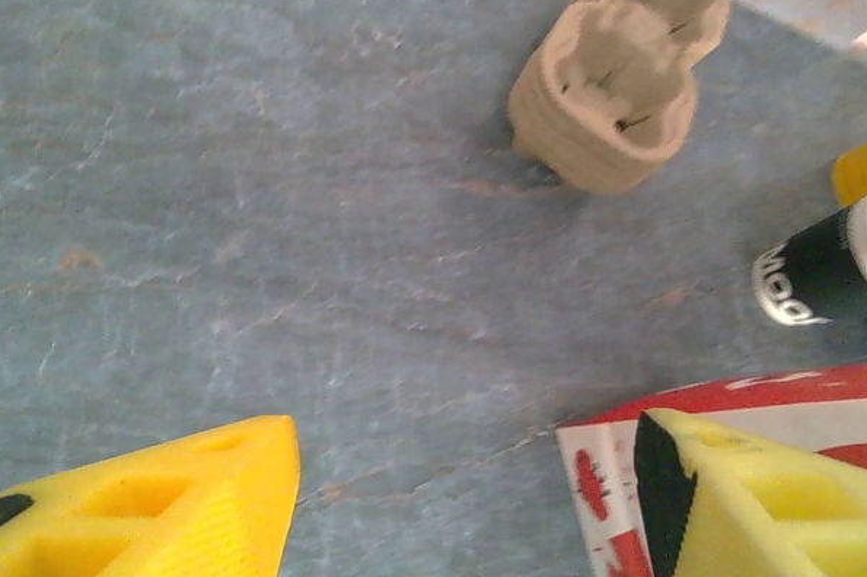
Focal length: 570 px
Q1. What's the spacing between the jaw tips and the cup seen at (857,264)? Round it. Don't use digits.
A1. Thirty-seven centimetres

